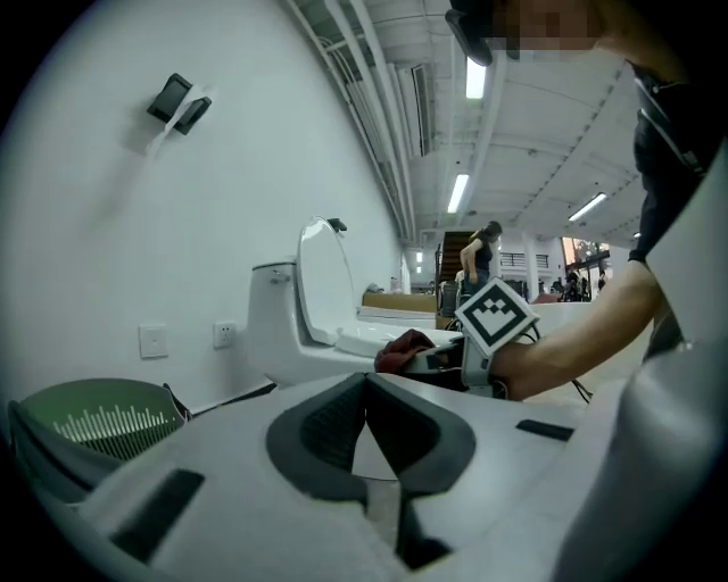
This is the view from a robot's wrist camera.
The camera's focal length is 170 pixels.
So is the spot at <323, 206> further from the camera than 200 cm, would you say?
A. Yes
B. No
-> B
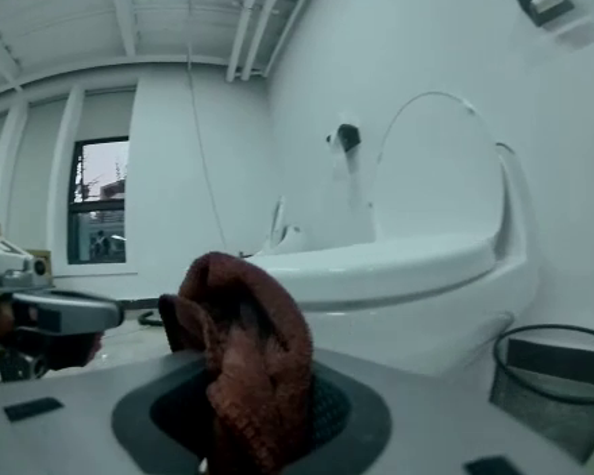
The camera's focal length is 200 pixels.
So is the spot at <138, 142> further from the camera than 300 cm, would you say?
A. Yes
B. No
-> B
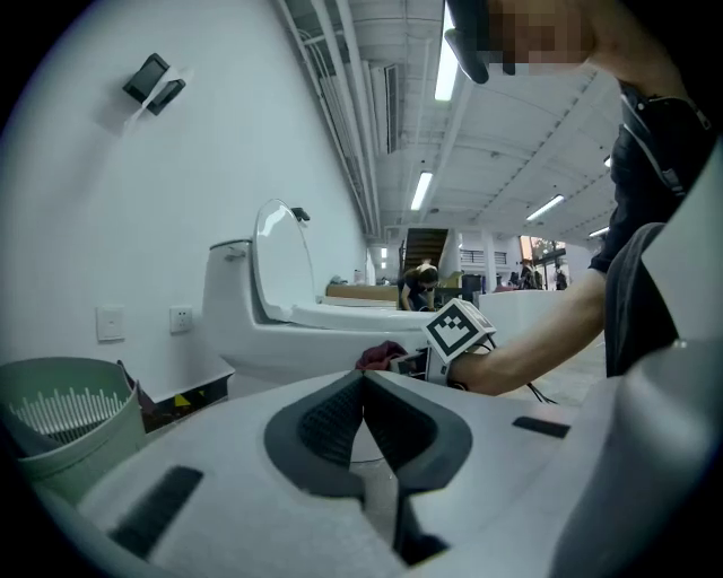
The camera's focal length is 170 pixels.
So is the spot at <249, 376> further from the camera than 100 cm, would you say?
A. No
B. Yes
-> A
